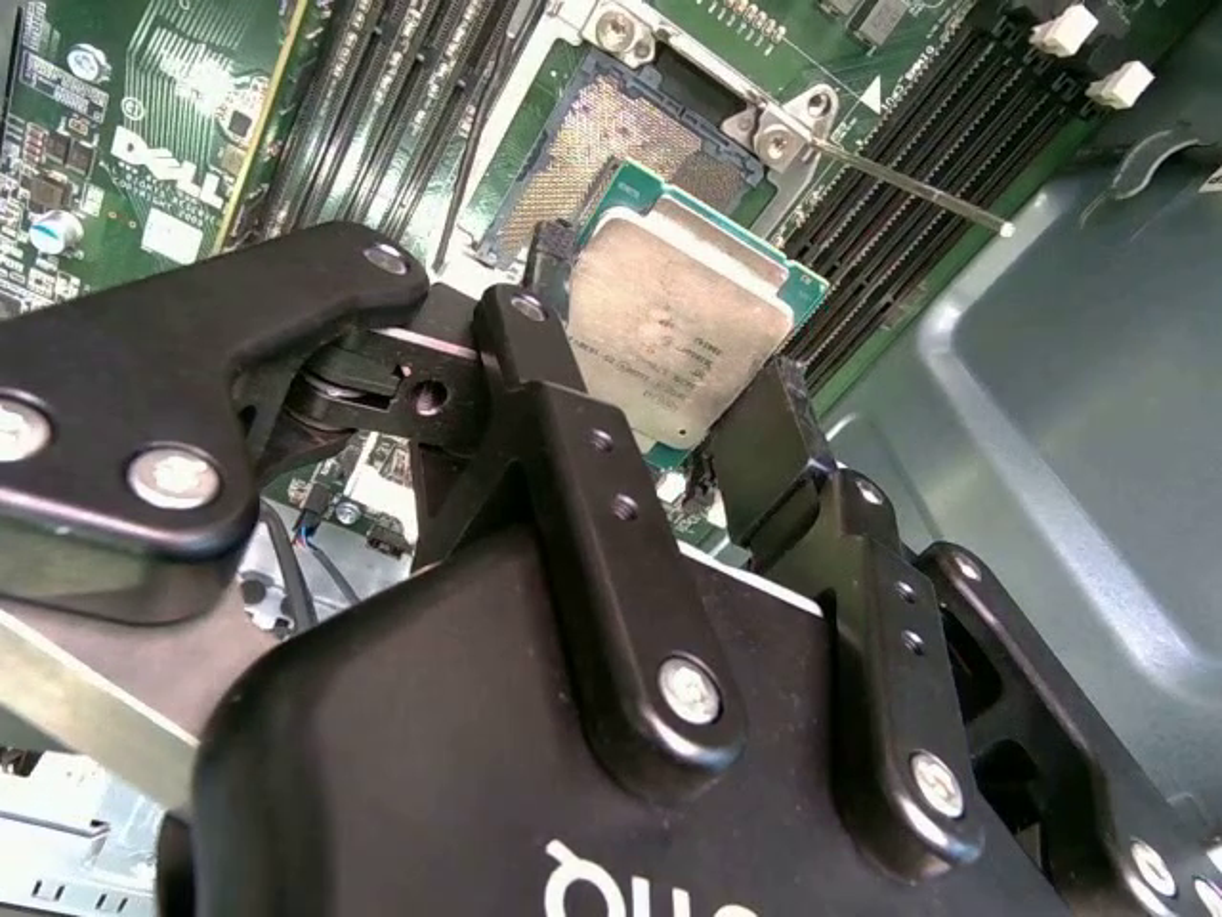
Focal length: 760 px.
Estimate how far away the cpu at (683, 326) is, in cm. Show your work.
True span: about 4.5 cm
Edge pixels: (573, 254), (755, 374)
Apparent span = sqrt((755 - 573)^2 + (374 - 254)^2) = 218 px
Distance from the camera = focal length * true span / apparent span = 760 * 4.5 / 218 = 15.7 cm
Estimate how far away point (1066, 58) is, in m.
0.17
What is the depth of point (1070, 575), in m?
0.15
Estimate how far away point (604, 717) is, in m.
0.06
